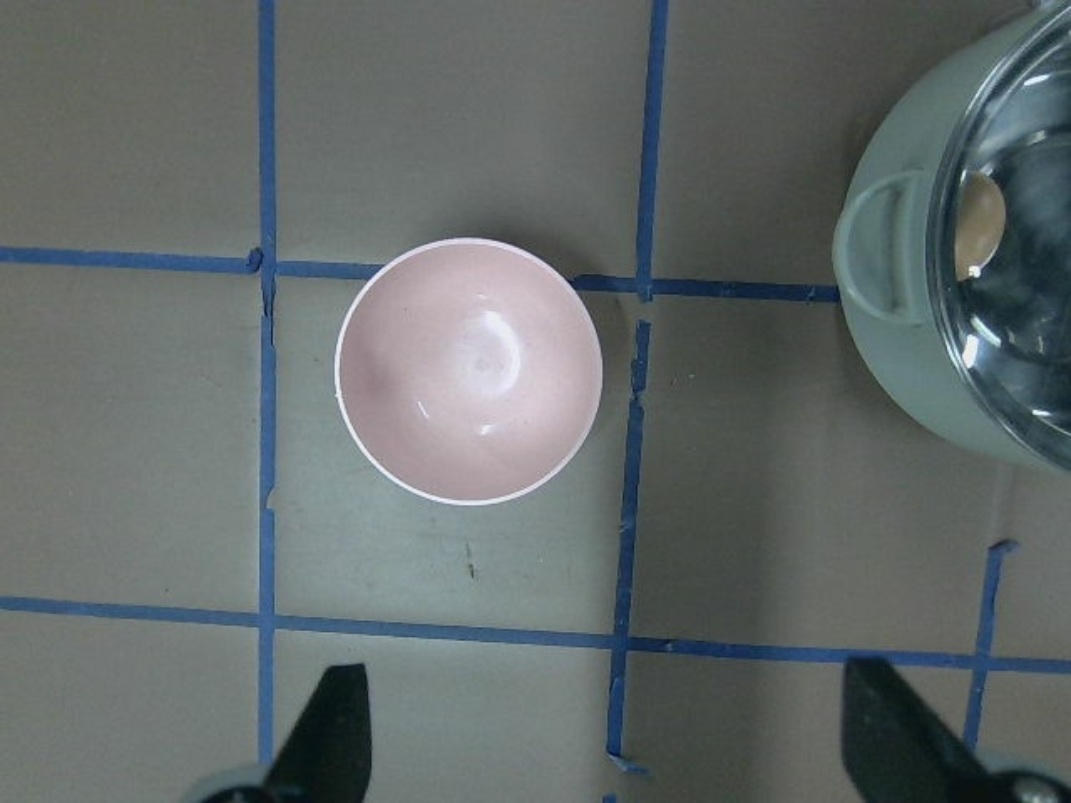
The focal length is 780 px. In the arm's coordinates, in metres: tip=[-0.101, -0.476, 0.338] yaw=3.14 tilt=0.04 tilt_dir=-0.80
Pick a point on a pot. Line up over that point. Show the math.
Pot: at (954, 226)
Going straight down, the gripper lands at: (577, 446)
Error right in the image ≈ 0.172 m
Error up in the image ≈ 0.116 m
Image right, in the arm's axes = (cos(yaw), sin(yaw)) = (cos(3.14), sin(3.14)) = (-1.000, 0.002)
Image up, in the arm's axes = (-sin(yaw), cos(yaw)) = (-0.002, -1.000)
Move = error right * image right + error up * image up = 0.172 * (-1.000, 0.002) + 0.116 * (-0.002, -1.000) = (-0.172, -0.116) m
New position = tip + move = (-0.101, -0.476) + (-0.172, -0.116) = (-0.273, -0.592) m
Distance to move = sqrt((-0.172)^2 + (-0.116)^2) = 0.207 m
Lined up already (within 0.02 m)? 0.207 >= 0.02, so no
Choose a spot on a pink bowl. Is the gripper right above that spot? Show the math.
Pink bowl: at (471, 360)
Going straight down, the gripper lands at: (577, 446)
Error right in the image ≈ -0.065 m
Error up in the image ≈ 0.058 m
Image right, in the arm's axes = (cos(yaw), sin(yaw)) = (cos(3.14), sin(3.14)) = (-1.000, 0.002)
Image up, in the arm's axes = (-sin(yaw), cos(yaw)) = (-0.002, -1.000)
Move = error right * image right + error up * image up = -0.065 * (-1.000, 0.002) + 0.058 * (-0.002, -1.000) = (0.065, -0.058) m
New position = tip + move = (-0.101, -0.476) + (0.065, -0.058) = (-0.036, -0.534) m
Distance to move = sqrt(0.065^2 + (-0.058)^2) = 0.087 m
Lined up (within 0.02 m)? 0.087 >= 0.02, so no
